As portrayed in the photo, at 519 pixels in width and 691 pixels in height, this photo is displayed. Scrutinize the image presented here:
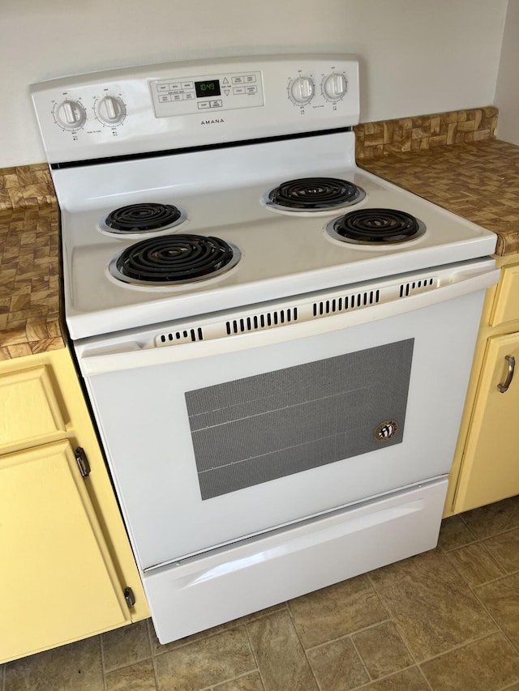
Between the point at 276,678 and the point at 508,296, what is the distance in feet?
3.28

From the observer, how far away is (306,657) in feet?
4.32

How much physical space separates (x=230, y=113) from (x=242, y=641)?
4.21 feet

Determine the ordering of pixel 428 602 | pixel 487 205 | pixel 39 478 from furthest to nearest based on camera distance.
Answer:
pixel 428 602 > pixel 487 205 > pixel 39 478

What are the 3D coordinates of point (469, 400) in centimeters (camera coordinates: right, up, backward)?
(49, -13, -130)

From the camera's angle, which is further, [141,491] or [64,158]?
[64,158]

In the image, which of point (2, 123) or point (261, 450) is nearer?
point (261, 450)

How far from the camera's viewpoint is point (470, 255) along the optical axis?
105 centimetres

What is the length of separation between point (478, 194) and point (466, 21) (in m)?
0.63

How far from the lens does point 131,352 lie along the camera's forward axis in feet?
2.87

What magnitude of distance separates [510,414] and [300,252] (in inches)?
27.7

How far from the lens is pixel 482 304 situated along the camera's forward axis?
1122 millimetres

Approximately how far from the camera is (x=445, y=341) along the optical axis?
1133 mm

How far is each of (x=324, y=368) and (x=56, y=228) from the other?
0.68 meters

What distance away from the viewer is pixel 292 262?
3.28ft

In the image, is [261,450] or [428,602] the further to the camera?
[428,602]

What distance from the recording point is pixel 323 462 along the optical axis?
46.1 inches

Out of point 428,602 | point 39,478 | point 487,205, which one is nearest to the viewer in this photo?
point 39,478

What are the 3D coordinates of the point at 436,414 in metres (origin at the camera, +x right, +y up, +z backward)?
(0.39, -0.15, -1.23)

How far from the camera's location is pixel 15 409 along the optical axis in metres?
0.93

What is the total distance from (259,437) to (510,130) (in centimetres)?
124

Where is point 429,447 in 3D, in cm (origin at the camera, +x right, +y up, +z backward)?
(39, -23, -128)

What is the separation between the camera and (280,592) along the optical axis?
1353mm
